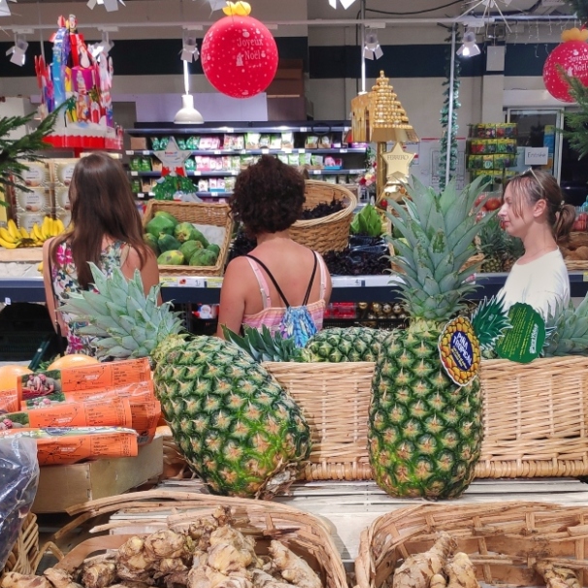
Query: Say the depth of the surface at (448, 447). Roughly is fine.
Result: around 822 mm
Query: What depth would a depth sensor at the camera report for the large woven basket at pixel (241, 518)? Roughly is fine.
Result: around 740 mm
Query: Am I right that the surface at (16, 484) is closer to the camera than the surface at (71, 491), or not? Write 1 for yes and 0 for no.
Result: 1
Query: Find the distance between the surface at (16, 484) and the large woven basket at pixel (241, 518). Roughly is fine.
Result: around 199 mm
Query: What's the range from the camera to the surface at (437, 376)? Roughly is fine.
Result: around 818 mm
